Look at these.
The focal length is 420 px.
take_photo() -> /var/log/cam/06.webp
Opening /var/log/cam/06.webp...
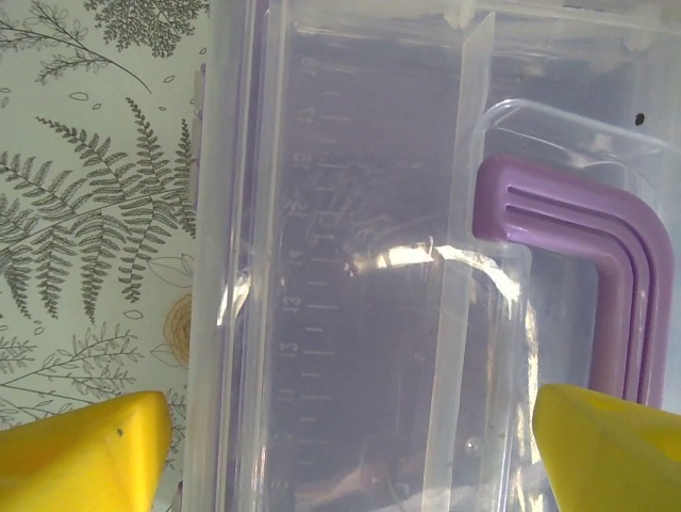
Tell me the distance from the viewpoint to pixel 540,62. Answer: about 0.217m
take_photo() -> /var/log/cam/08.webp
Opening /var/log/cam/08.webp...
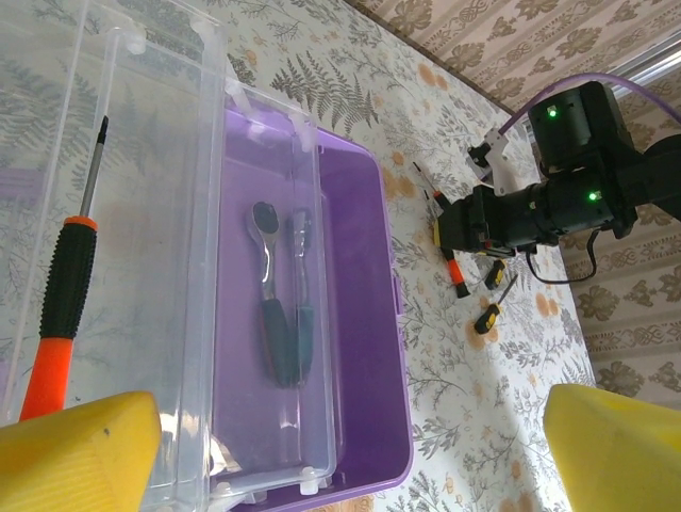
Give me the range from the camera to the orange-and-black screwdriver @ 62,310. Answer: about 0.140m
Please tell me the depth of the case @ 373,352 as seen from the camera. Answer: about 0.333m
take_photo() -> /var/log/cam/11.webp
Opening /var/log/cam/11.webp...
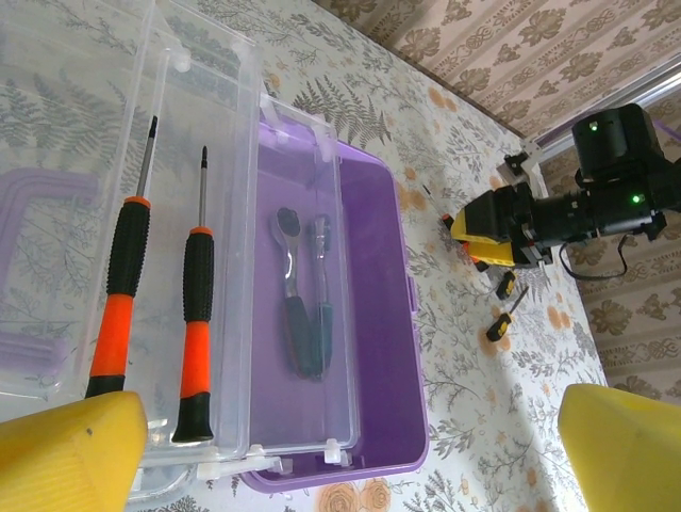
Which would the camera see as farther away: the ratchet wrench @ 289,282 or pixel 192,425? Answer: the ratchet wrench @ 289,282
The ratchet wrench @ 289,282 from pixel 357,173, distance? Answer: about 0.127m
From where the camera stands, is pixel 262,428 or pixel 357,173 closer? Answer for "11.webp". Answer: pixel 262,428
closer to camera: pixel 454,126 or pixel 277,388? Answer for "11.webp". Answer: pixel 277,388
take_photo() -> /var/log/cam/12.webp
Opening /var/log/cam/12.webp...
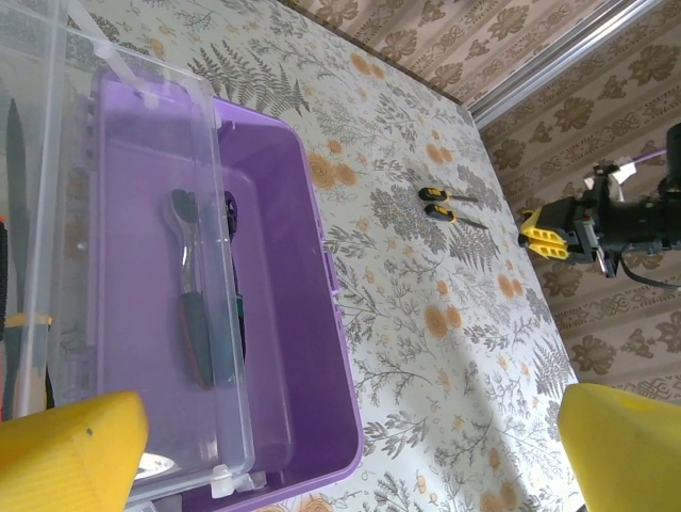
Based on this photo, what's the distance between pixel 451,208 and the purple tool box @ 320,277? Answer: about 0.388m
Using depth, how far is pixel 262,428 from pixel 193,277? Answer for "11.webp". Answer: about 0.163m
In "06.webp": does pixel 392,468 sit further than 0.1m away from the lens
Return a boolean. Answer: true
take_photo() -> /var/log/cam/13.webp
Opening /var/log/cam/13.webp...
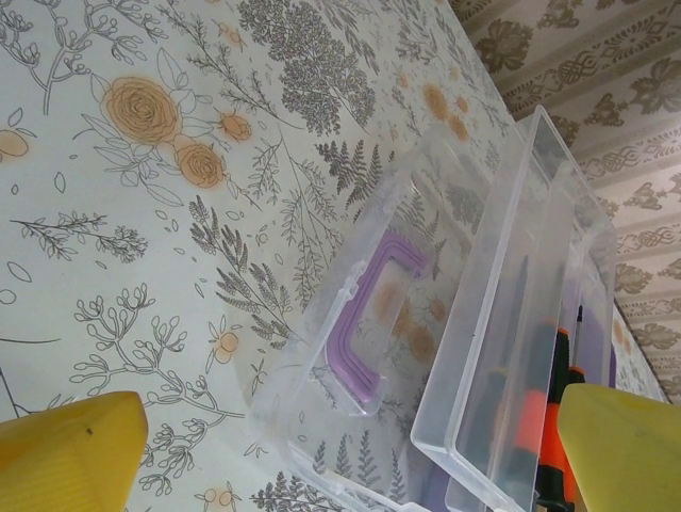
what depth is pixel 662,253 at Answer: about 0.618m
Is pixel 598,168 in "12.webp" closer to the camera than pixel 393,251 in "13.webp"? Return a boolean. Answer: false
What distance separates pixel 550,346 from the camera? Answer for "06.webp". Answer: about 0.222m
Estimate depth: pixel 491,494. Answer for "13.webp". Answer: about 0.168m
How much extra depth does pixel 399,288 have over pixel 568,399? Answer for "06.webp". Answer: about 0.130m
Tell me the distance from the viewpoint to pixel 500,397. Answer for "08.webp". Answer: about 0.511m
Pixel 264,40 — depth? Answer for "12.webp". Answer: about 0.495m
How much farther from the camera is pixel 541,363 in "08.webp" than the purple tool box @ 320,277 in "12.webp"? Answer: 0.301m
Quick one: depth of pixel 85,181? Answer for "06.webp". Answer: about 0.202m
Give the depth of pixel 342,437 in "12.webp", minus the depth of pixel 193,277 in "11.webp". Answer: 0.080m
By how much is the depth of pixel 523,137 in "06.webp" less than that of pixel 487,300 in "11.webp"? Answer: 0.346m
